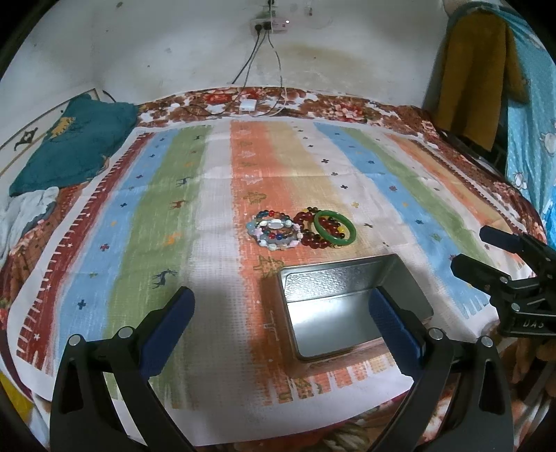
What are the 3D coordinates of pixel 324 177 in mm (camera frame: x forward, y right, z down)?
(462, 95, -117)

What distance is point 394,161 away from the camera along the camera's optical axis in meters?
0.60

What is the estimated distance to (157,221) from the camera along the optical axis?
0.32 m

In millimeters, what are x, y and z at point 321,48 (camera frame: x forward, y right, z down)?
(805, 207, -949)

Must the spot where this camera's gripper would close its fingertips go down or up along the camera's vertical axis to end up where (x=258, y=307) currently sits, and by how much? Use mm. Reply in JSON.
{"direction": "down", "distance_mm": 55}

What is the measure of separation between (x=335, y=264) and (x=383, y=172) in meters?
0.42

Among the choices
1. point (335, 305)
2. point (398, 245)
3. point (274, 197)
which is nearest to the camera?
point (335, 305)

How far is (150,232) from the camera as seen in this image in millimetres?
298

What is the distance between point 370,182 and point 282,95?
73.1 cm

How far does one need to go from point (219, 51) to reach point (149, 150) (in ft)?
2.22

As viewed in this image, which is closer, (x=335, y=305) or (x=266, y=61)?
(x=335, y=305)

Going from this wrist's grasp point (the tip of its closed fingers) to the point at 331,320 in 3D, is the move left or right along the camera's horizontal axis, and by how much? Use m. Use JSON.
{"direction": "right", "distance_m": 0.058}

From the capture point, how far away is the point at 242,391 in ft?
0.52

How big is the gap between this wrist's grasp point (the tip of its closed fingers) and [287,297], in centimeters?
10.7

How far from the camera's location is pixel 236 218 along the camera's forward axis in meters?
0.34

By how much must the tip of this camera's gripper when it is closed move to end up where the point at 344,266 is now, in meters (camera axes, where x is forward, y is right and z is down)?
(0.084, 0.065, 0.003)

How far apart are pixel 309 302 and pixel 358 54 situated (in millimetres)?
1276

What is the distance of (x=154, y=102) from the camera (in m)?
0.79

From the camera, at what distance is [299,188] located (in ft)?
1.37

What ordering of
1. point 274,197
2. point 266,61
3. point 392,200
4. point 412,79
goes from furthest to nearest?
point 412,79
point 266,61
point 392,200
point 274,197

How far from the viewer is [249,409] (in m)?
0.15

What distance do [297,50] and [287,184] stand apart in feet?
2.98

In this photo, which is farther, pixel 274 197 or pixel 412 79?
pixel 412 79

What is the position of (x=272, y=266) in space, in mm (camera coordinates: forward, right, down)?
(279, -13, 49)

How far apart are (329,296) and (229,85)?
1.09 metres

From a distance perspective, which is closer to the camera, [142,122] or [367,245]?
[367,245]

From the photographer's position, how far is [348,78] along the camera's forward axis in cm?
94.1
